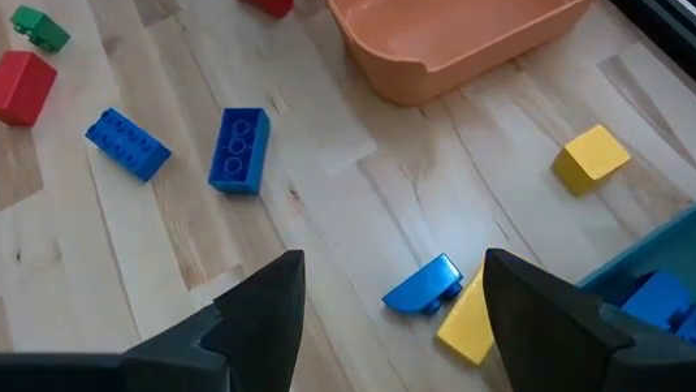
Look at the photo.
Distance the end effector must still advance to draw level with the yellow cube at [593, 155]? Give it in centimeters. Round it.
17

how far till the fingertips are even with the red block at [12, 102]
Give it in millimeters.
271

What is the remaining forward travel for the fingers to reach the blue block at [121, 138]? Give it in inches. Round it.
9

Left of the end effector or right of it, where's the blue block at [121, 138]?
left

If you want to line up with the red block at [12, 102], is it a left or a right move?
left

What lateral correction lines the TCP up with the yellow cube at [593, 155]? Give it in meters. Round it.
right by 0.15

